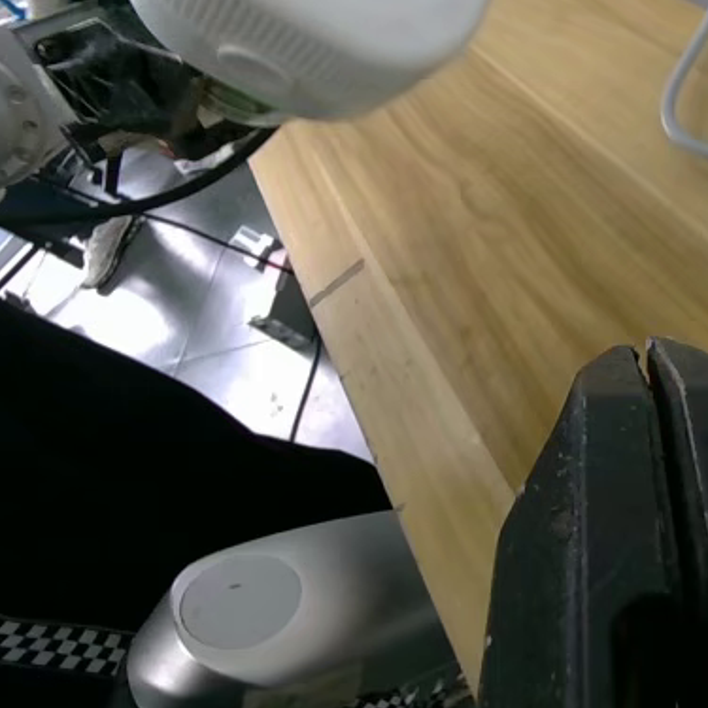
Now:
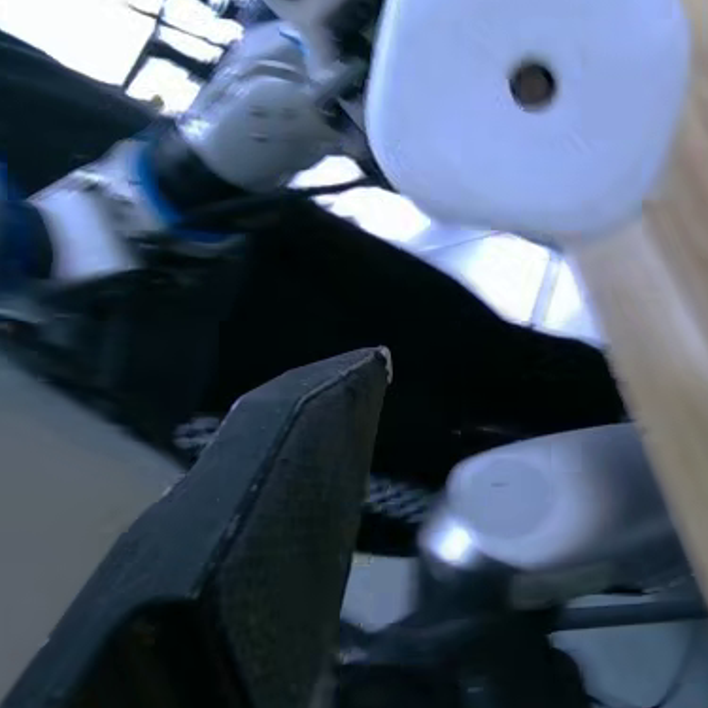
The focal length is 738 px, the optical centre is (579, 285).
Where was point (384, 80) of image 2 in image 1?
moved
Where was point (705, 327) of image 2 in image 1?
[463, 393]
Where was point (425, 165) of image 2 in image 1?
moved
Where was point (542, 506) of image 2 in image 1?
[285, 610]
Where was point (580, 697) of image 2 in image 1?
out of view
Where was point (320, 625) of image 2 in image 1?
on the gripper
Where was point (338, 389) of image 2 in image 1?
on the gripper
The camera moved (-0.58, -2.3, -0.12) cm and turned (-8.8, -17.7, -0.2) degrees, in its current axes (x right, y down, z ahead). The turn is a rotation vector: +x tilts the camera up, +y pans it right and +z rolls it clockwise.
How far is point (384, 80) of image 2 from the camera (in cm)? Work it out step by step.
In image 1: it moved, so can't triangulate
Depth by eye: about 12.3 cm
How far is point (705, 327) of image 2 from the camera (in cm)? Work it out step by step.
In image 1: (463, 393)
Lens distortion: small
Without the rotation = (463, 393) rotated by (8.8, 17.7, 0.2) degrees = (693, 278)
Parallax in y = 278 - 327 = -49 px
Pixels from centre = 278 - 285 = -7 px
Depth = (focal length * move down - pixels from centre * move ahead) / parallax = (738 * (-2.3) - (-7) * (-0.12)) / (-49) = (-1697.4 - 0.84) / (-49) = -1698.24 / (-49) = 34.7 cm
